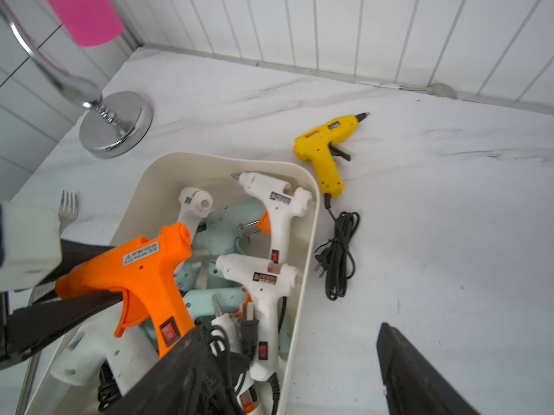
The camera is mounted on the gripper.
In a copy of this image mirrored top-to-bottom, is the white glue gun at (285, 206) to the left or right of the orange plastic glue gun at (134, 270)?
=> right
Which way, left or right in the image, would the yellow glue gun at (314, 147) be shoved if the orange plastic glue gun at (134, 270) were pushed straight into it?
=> right
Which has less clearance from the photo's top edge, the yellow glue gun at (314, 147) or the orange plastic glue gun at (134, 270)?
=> the yellow glue gun
